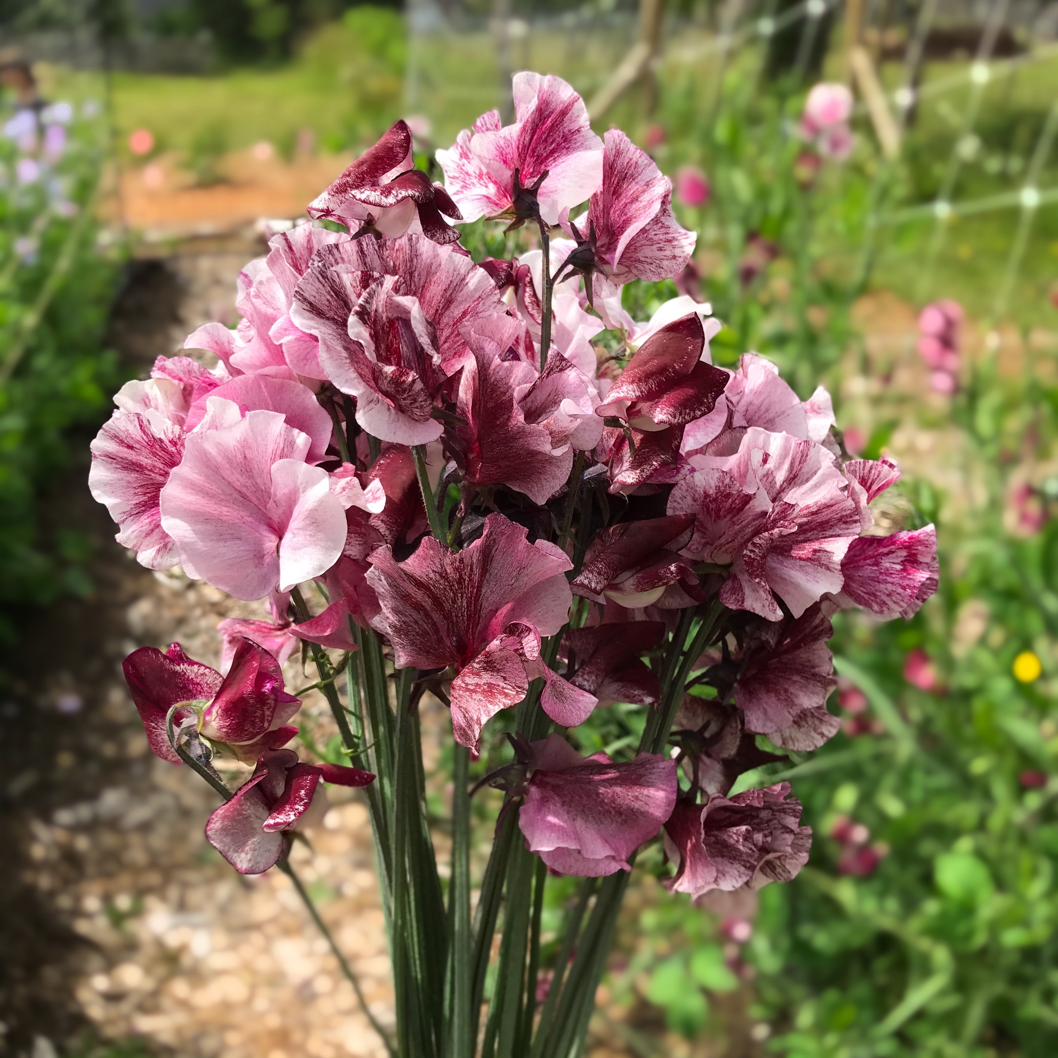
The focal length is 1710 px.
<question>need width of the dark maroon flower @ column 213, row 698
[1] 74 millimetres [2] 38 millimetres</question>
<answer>[2] 38 millimetres</answer>
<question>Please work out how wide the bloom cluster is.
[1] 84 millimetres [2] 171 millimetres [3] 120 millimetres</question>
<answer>[2] 171 millimetres</answer>
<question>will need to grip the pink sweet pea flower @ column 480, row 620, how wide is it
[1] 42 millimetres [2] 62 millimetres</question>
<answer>[1] 42 millimetres</answer>
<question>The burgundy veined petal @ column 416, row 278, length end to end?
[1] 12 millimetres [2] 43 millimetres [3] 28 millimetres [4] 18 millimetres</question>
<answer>[2] 43 millimetres</answer>
